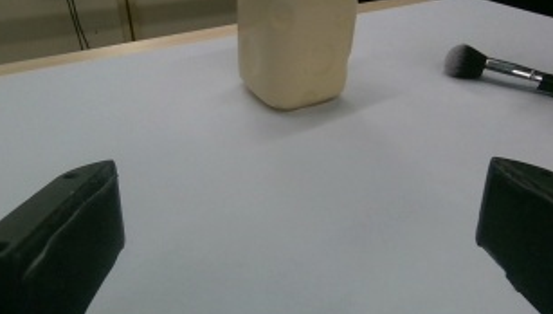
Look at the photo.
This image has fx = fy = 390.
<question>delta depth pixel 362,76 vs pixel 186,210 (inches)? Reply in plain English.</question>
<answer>Pixel 362,76 sits 6.5 inches further back.</answer>
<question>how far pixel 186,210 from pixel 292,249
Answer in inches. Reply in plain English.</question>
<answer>Around 2.8 inches, point to point.</answer>
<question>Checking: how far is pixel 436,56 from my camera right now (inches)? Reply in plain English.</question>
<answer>Estimated at 17.9 inches.</answer>
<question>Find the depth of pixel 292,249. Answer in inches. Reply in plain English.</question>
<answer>It's about 8.6 inches away.</answer>
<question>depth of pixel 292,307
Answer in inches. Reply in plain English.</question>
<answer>Looks like 7.4 inches.</answer>
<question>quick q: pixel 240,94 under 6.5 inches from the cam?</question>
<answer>no</answer>
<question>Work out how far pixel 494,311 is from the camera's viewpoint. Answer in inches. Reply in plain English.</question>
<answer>It's about 7.6 inches away.</answer>
